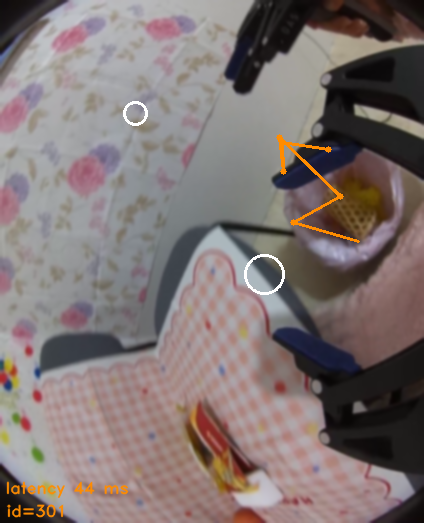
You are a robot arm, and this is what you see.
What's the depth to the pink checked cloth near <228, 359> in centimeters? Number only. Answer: 25.6
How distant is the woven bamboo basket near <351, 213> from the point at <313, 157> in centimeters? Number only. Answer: 46.4
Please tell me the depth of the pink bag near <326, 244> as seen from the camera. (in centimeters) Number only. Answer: 35.4
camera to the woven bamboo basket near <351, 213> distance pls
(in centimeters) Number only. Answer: 42.7
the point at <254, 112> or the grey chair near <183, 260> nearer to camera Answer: grey chair near <183, 260>
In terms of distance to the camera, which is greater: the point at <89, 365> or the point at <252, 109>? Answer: point at <252, 109>
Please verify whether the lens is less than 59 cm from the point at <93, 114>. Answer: yes
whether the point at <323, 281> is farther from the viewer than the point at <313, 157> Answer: yes
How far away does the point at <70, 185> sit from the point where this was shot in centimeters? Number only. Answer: 38.8
